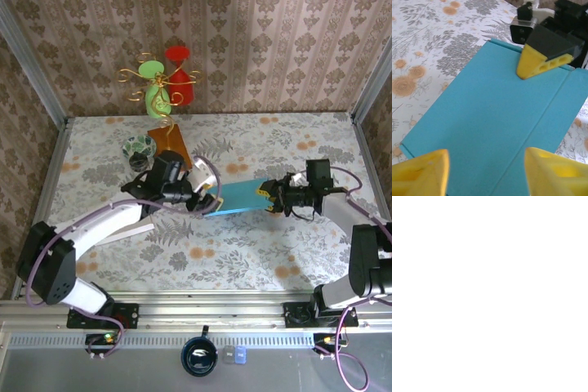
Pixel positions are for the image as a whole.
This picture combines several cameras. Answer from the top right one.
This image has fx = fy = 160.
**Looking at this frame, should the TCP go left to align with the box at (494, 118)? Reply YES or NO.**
NO

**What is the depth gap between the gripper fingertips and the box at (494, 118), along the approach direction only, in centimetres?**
The along-axis distance from the fingertips to the box at (494, 118) works out to 8.2 cm.

